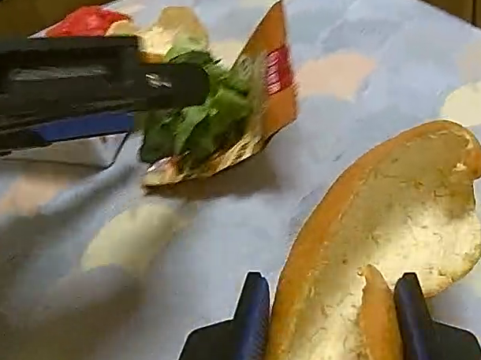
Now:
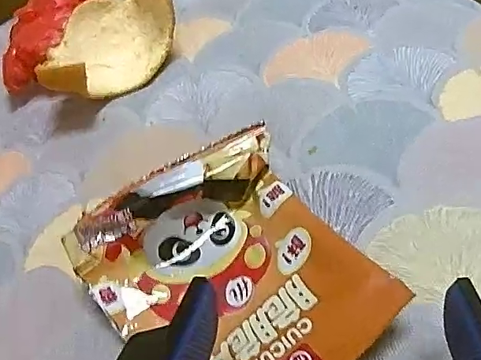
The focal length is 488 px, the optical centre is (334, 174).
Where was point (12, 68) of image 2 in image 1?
hidden
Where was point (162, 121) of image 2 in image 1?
hidden
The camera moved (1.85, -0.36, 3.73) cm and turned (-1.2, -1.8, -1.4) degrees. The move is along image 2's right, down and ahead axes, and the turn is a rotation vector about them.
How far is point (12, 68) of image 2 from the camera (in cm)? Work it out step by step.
Same point in image 1: hidden, so can't triangulate
Estimated depth ≈ 25.2 cm
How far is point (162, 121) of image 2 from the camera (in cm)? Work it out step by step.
Same point in image 1: hidden, so can't triangulate
Estimated depth ≈ 23.0 cm
